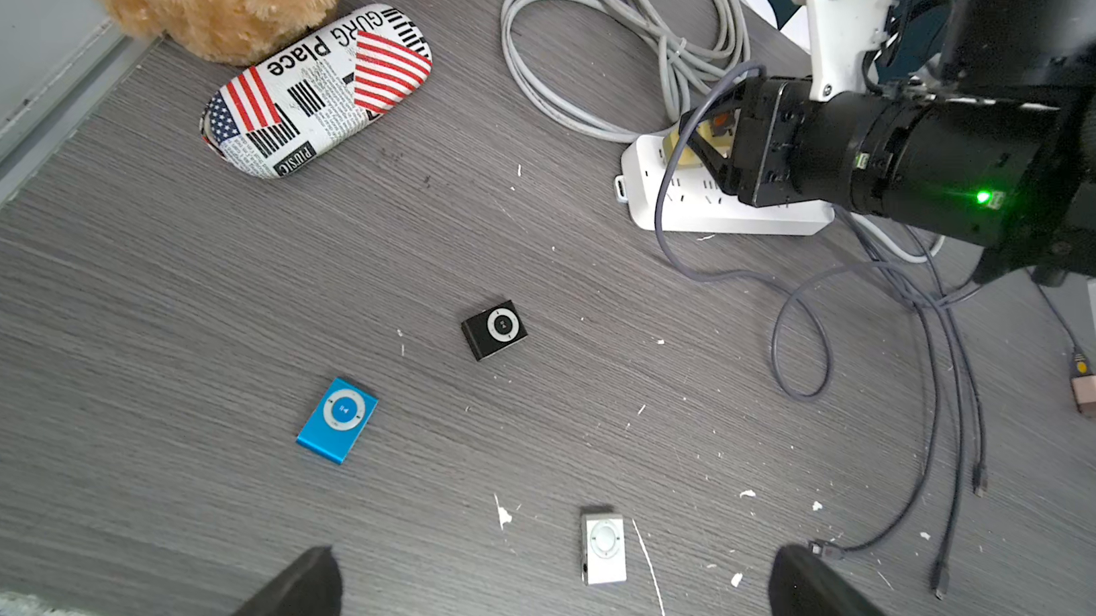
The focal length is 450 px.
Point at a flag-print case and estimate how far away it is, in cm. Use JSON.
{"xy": [299, 102], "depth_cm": 28.1}
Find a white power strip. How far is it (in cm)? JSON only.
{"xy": [697, 208], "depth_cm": 38.5}
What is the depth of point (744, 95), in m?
0.27
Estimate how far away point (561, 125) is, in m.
0.39
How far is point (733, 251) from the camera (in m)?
0.43
